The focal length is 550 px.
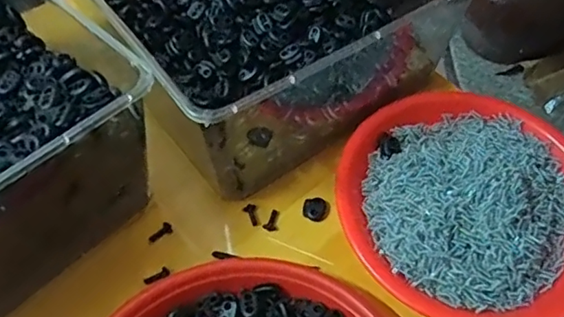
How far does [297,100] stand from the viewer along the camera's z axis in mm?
498

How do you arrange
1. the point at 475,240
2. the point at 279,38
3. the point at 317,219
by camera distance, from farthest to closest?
the point at 279,38
the point at 317,219
the point at 475,240

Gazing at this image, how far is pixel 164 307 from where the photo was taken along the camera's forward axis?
41.4 centimetres

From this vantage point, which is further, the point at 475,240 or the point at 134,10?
the point at 134,10

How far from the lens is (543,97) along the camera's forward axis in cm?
119.9

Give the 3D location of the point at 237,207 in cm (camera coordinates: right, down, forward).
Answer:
(-3.8, 4.3, 50.0)

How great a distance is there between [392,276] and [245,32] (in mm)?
262

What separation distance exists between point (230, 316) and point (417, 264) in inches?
5.69

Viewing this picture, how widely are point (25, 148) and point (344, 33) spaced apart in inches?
12.06

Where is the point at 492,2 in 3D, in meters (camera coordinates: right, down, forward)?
(0.437, -0.324, 1.091)

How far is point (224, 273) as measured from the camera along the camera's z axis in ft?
1.377

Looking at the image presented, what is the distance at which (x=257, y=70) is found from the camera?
20.19 inches

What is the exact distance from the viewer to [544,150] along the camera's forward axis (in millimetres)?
492

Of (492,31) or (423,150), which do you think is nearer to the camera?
(423,150)

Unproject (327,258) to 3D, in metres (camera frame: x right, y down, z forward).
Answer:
(0.037, 0.081, 0.449)

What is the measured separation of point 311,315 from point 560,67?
1.074 m

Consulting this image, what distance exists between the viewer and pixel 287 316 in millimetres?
403

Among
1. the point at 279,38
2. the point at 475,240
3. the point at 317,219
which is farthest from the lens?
the point at 279,38

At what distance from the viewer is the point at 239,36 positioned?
0.521 metres

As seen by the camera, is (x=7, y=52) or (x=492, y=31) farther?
(x=492, y=31)

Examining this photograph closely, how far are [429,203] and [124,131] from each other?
239 millimetres

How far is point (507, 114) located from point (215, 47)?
0.944 feet

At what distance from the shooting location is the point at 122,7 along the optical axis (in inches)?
21.17
